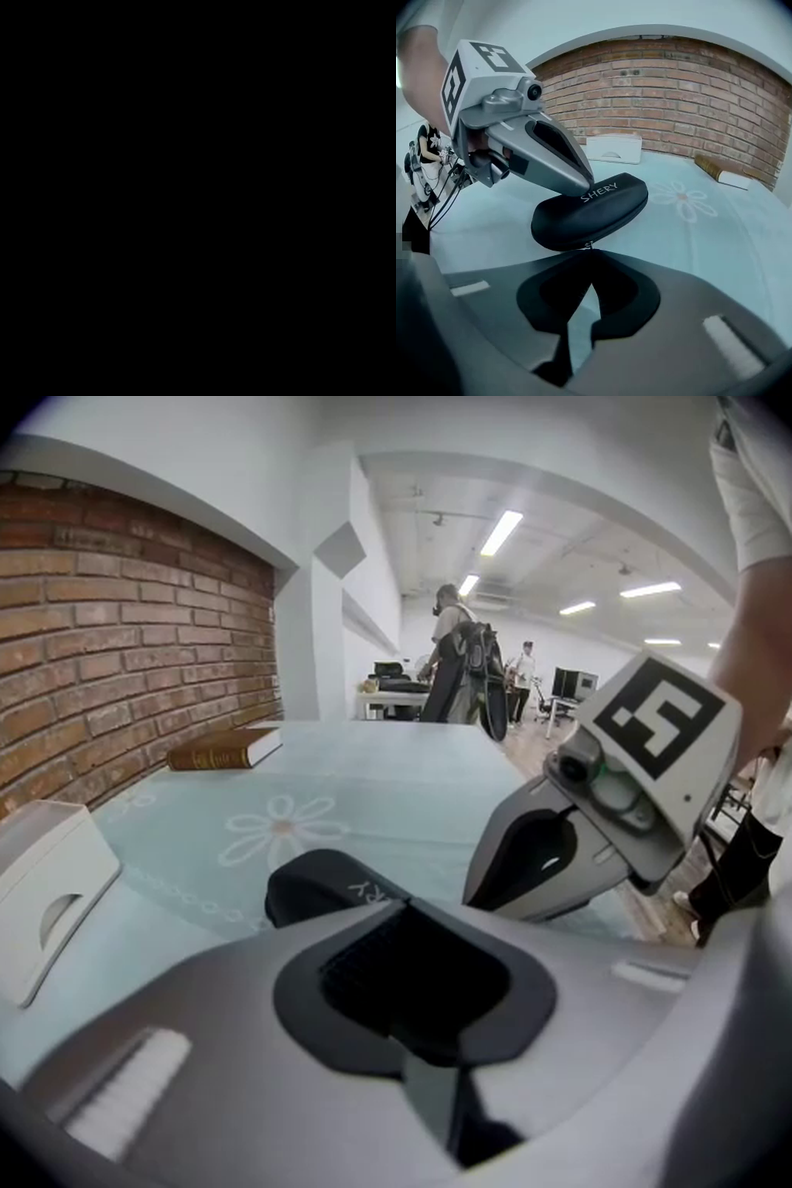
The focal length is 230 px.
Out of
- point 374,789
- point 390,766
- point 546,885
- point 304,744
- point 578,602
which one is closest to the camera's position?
point 546,885

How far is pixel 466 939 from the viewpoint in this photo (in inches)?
2.92

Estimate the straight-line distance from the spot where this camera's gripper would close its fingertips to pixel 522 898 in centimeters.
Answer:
7.4

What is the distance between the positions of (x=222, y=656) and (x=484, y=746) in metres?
0.92

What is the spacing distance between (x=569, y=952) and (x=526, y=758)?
3.31m

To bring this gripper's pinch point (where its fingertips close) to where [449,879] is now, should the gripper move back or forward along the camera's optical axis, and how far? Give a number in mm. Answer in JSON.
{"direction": "forward", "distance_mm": 104}

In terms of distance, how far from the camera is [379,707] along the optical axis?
1991 millimetres

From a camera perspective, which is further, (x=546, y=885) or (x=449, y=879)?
(x=449, y=879)

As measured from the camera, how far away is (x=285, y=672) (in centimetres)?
100.3

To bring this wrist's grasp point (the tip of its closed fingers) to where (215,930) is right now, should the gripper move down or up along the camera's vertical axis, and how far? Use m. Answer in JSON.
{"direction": "down", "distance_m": 0.063}

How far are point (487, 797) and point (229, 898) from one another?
354mm

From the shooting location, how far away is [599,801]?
0.11 m

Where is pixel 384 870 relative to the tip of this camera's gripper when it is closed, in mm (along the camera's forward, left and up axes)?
(114, 19, -24)

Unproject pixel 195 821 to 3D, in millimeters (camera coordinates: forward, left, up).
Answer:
(274, 286, -44)

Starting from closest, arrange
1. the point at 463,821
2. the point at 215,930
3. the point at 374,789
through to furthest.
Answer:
the point at 215,930 → the point at 463,821 → the point at 374,789

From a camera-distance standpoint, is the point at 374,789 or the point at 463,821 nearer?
the point at 463,821

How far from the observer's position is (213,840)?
0.805 feet

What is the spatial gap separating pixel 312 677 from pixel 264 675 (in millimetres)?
230

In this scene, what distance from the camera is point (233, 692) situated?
73.6cm

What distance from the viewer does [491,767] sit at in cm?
45.6

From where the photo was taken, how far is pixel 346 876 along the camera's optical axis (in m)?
0.14

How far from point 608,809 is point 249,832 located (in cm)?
34.4

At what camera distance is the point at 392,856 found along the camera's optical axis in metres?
0.24

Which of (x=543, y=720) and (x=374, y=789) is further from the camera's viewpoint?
(x=543, y=720)

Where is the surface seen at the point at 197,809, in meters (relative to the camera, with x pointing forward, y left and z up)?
(0.300, 0.309, -0.028)

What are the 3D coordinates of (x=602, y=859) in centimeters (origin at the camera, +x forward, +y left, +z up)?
(10.5, -11.8, -3.9)

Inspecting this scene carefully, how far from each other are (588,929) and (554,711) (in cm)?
446.4
